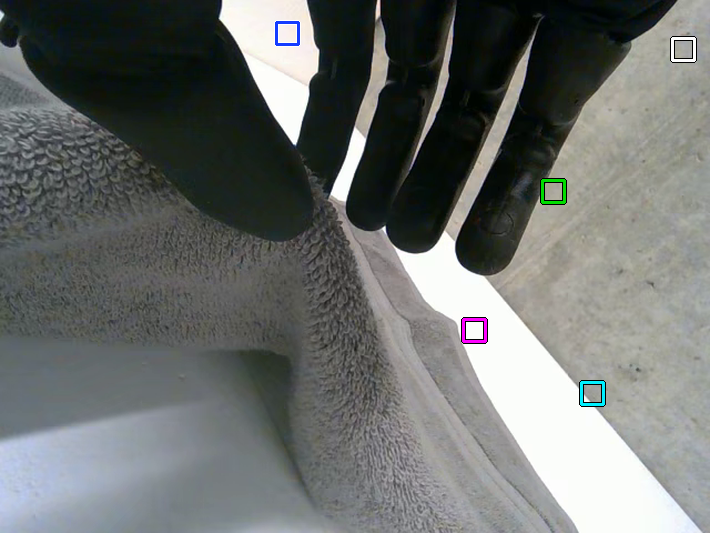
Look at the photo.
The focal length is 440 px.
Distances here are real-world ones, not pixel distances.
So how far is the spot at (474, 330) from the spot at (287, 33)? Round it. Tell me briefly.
Just about 0.64 m.
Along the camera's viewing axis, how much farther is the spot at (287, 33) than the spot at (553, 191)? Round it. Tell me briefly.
Around 0.14 m deeper.
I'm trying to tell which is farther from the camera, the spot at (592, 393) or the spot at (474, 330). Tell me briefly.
The spot at (592, 393).
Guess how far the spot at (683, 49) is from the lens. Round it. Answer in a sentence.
The camera is 0.58 m from the spot at (683, 49).
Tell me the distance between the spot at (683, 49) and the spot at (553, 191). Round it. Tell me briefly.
Roughly 0.24 m.
